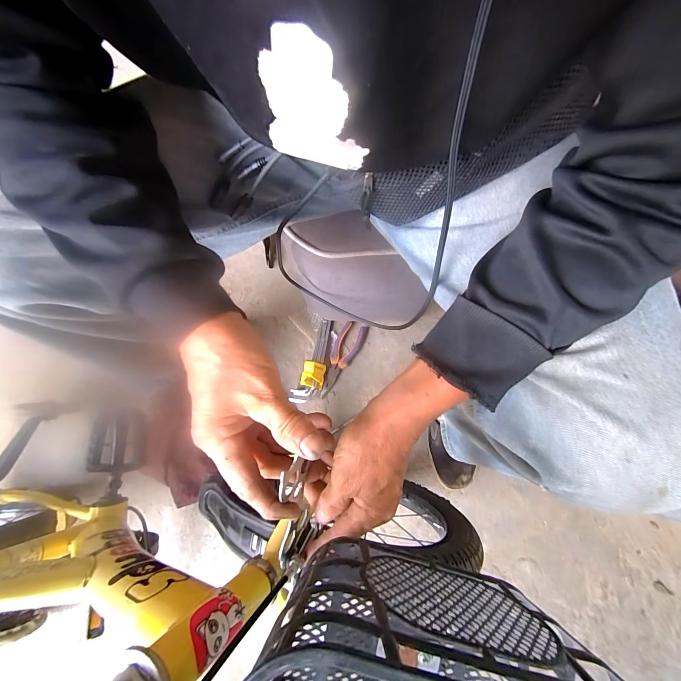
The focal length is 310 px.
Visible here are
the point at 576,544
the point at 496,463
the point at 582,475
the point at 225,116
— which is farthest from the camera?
the point at 576,544

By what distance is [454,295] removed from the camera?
312 millimetres

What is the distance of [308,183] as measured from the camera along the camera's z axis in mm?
373

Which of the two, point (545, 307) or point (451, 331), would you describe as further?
point (451, 331)

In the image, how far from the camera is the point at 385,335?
725mm

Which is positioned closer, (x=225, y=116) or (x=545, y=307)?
(x=545, y=307)

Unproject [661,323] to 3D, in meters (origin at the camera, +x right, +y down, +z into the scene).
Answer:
(0.225, -0.012, 0.221)

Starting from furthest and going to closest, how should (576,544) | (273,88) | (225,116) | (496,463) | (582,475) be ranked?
(576,544), (496,463), (225,116), (582,475), (273,88)

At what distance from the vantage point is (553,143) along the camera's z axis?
0.277 meters

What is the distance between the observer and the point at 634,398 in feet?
0.677

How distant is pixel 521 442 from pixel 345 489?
0.149m

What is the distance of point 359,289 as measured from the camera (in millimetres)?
524

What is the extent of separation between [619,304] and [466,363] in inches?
3.80

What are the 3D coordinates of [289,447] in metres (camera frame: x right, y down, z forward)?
(-0.033, 0.070, 0.205)

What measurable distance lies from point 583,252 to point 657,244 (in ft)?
0.108

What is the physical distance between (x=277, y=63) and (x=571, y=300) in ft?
0.730

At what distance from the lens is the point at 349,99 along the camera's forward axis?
17.4 centimetres

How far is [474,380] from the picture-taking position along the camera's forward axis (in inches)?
8.47

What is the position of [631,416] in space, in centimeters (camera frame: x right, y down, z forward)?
(18.8, 4.9, 20.4)

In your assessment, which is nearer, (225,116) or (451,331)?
(451,331)

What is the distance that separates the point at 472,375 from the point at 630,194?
0.134m

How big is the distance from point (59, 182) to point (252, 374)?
0.172 m

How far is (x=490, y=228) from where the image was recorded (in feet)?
0.961
